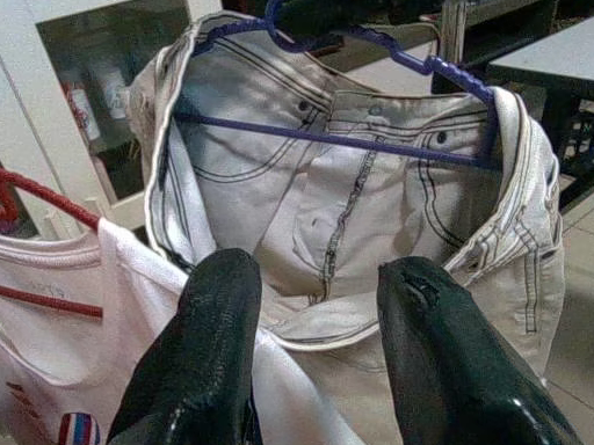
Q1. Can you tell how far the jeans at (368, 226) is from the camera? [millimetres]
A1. 381 mm

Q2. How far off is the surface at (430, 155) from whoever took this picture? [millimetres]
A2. 335 mm

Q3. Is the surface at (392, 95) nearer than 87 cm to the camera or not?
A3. yes

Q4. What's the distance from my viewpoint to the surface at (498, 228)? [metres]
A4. 0.245 m

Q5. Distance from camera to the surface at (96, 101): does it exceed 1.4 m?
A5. no

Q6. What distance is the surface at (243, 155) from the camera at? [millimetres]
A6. 398 mm

